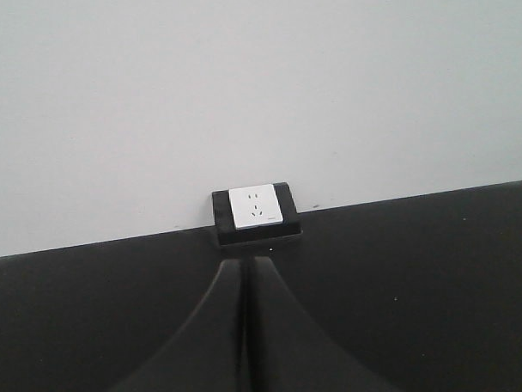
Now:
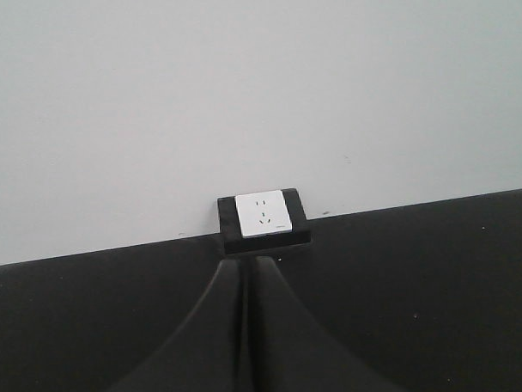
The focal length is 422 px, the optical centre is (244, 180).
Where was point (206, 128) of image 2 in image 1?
[200, 125]
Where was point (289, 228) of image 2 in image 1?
[280, 220]
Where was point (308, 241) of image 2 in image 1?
[299, 232]
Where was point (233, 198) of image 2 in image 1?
[226, 191]
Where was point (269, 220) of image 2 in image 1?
[260, 212]
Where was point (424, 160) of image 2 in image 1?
[410, 155]
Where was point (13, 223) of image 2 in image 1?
[14, 217]
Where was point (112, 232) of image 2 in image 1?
[111, 225]
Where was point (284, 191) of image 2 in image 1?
[276, 185]
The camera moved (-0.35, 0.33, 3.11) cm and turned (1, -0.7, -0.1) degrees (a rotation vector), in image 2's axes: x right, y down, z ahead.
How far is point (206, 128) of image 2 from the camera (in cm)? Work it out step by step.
Match in image 1: (200, 125)
Lens distortion: small
Corrected for the turn = (200, 125) rotated by (-1, 0.7, 0.1) degrees = (205, 132)
Parallax in y = 132 − 128 = 4 px, too small to triangulate
Depth by eye ≈ 72.2 cm
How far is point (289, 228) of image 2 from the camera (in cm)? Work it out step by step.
Match in image 1: (280, 220)
Lens distortion: small
Corrected for the turn = (280, 220) rotated by (-1, 0.7, 0.1) degrees = (285, 228)
Parallax in x = 285 − 289 = -4 px, too small to triangulate
Depth by eye ≈ 71.0 cm
